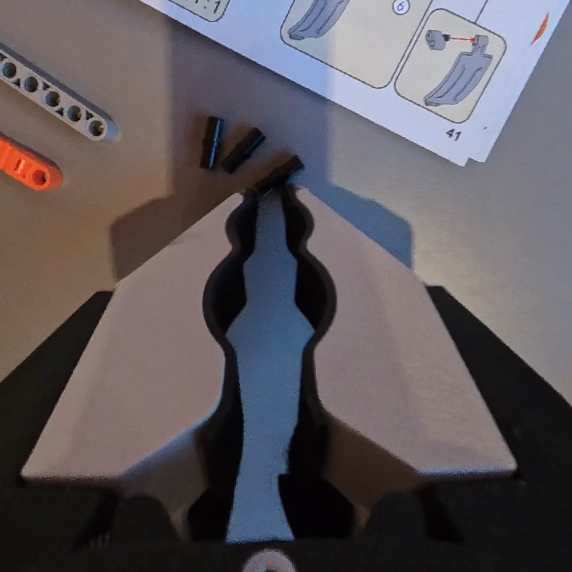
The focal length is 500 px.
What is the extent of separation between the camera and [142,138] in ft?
0.498

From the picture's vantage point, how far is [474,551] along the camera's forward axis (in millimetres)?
60

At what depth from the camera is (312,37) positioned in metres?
0.140

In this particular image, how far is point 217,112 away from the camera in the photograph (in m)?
0.149

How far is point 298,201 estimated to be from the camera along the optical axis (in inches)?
4.84

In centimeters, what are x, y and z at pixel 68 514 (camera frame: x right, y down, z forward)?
(-2.7, 2.7, 6.3)

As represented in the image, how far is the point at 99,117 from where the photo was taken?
145mm

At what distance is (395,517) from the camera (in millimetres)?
62

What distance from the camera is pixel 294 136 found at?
14.9 cm

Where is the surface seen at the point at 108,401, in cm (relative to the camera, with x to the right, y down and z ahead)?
(-2.7, 1.7, 7.5)

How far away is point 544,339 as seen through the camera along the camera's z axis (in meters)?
0.157

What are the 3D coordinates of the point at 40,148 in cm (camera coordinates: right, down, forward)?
(-8.0, -4.5, 15.5)
